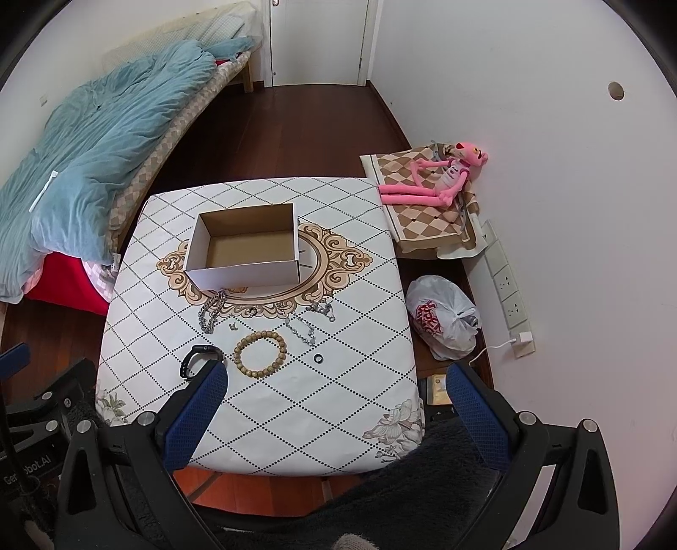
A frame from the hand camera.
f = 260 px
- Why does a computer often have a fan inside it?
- The fan moves air over hot parts such as the processor to keep them from overheating.
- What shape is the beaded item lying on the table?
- A round ring
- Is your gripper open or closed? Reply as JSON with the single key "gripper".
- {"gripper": "open"}
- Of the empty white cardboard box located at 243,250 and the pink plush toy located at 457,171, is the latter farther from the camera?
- Yes
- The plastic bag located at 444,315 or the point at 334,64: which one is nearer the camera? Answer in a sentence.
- Of the plastic bag located at 444,315 and the point at 334,64, the shallower in depth is the plastic bag located at 444,315.
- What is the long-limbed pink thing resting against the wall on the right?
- A pink plush toy
